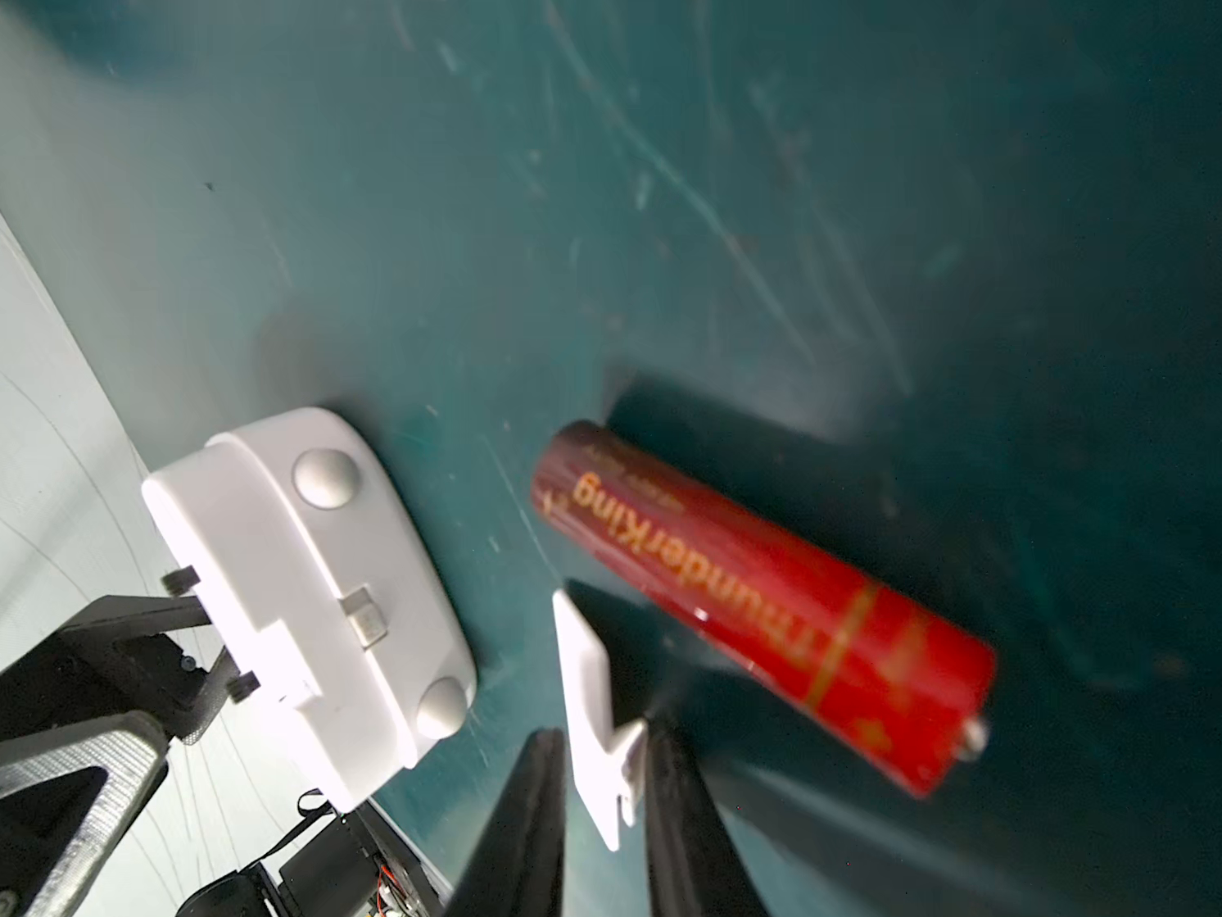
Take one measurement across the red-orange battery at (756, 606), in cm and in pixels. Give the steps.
Actual size ≈ 1.3 cm
Opposite edges: (724, 651), (805, 541)
Size in pixels = √((805 − 724)² + (651 − 541)²) = 137 px
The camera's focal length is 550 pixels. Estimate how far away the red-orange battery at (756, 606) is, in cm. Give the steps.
Distance = focal length × actual size ÷ size in pixels = 550 × 1.3 ÷ 137 = 5.2 cm
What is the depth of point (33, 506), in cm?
52.3
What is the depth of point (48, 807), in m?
0.17
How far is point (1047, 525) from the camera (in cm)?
4.7
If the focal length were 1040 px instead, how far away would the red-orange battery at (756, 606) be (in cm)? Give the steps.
Distance = focal length × actual size ÷ size in pixels = 1040 × 1.3 ÷ 137 = 9.9 cm
